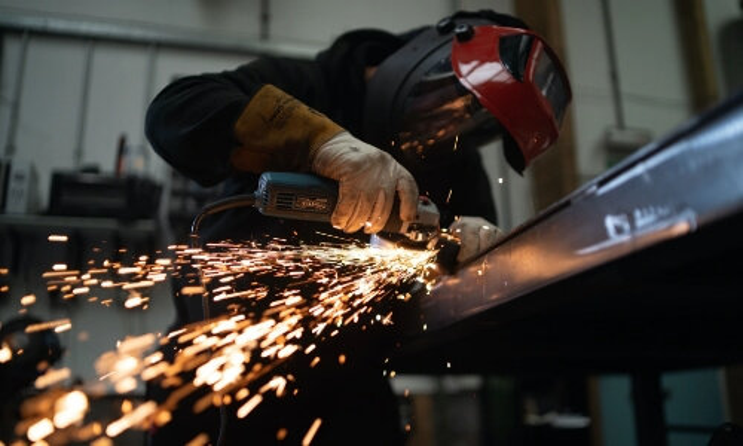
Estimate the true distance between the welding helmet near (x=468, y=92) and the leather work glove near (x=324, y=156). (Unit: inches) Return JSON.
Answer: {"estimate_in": 10.9}
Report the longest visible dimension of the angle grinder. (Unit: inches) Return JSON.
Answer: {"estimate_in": 12.4}
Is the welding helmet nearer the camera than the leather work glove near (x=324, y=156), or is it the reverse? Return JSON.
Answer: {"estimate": "leather work glove"}
